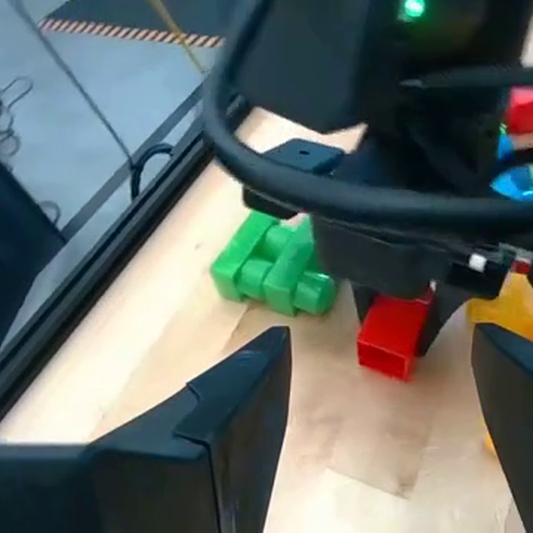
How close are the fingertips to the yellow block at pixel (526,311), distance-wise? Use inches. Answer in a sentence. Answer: The straight-line distance between the gripper tips and the yellow block at pixel (526,311) is 7.2 in.
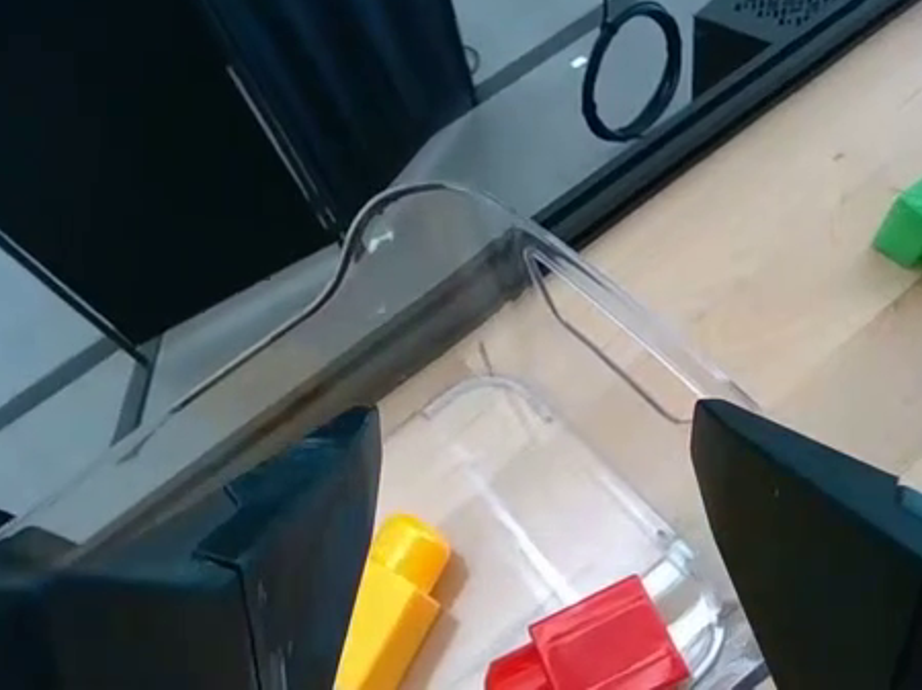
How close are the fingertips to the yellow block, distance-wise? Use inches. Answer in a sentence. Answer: The straight-line distance between the gripper tips and the yellow block is 5.6 in.
